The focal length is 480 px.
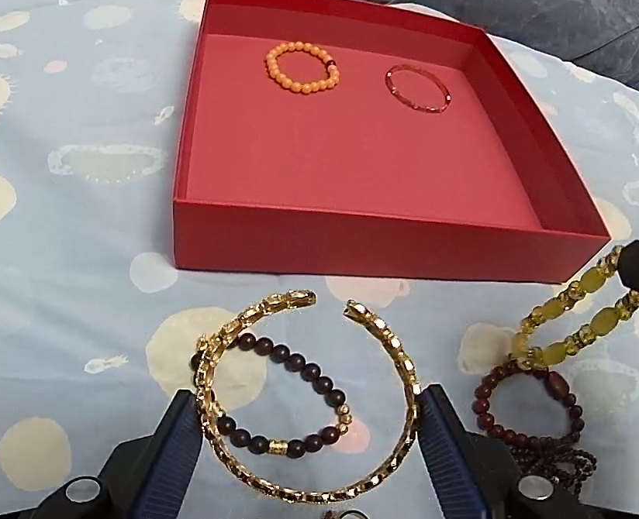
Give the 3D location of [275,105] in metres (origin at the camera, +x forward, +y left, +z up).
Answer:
(0.317, 0.030, 0.106)

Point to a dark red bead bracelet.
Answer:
[530, 412]

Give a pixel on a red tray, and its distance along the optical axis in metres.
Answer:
(383, 253), 0.231 metres

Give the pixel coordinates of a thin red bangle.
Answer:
(418, 88)

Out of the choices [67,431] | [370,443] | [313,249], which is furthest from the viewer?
[313,249]

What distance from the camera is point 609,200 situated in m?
0.355

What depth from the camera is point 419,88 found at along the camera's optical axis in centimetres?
37.2

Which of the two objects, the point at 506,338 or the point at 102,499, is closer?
the point at 102,499

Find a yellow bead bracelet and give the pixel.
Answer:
(577,323)

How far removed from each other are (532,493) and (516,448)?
0.521 ft

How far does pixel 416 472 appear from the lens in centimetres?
19.5

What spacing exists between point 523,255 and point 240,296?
15.2 centimetres

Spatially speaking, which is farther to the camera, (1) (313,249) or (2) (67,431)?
(1) (313,249)

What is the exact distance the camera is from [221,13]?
13.52 inches

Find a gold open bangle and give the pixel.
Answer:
(305, 486)

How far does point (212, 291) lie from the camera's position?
0.225 metres

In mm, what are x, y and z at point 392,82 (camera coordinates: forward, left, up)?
(362, -59, 142)

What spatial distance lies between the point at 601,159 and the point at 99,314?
43.3cm

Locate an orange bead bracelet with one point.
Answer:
(302, 69)

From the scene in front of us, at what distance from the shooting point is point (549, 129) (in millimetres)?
296

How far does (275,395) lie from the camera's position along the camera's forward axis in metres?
0.202

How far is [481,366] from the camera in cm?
23.4

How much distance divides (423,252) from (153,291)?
5.23 inches
